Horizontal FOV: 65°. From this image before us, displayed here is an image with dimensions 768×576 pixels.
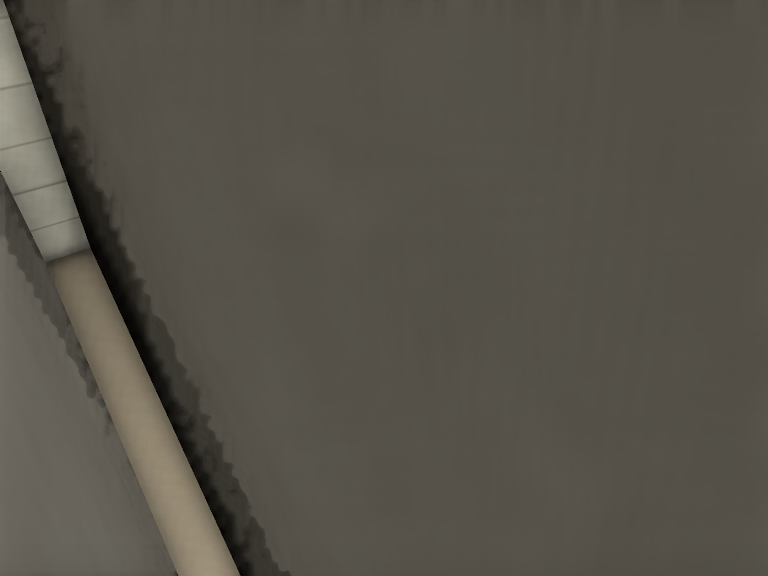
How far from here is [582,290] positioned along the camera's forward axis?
0.06 metres

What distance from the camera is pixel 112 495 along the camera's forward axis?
0.35m

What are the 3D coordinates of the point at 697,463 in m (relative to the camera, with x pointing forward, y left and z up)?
(0.058, -0.030, -0.017)

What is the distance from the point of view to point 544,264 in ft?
0.22

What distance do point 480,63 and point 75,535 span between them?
0.581 ft

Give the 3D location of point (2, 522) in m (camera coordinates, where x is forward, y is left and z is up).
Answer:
(0.108, 0.068, -0.042)

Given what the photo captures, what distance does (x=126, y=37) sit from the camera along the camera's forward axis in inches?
7.83

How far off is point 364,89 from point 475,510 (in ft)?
0.24

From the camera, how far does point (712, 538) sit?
2.37 inches

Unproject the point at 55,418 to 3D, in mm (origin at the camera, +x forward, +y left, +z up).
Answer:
(244, 133, -53)

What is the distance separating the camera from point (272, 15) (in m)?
0.10

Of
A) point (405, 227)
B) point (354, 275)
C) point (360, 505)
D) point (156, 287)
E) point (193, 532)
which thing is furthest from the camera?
point (193, 532)

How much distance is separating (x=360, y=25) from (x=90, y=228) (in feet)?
2.65

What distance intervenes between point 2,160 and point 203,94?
2.499 feet

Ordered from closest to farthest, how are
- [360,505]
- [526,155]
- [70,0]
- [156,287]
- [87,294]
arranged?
[526,155] < [360,505] < [70,0] < [156,287] < [87,294]

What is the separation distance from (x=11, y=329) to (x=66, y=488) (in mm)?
71

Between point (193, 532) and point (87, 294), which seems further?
point (87, 294)

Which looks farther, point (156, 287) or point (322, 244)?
point (156, 287)

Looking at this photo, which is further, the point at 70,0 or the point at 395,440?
the point at 70,0

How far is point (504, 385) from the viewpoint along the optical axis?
0.08 metres

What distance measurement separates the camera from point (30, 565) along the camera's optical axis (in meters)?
0.11

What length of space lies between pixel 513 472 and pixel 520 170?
0.05 meters

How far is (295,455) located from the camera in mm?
217
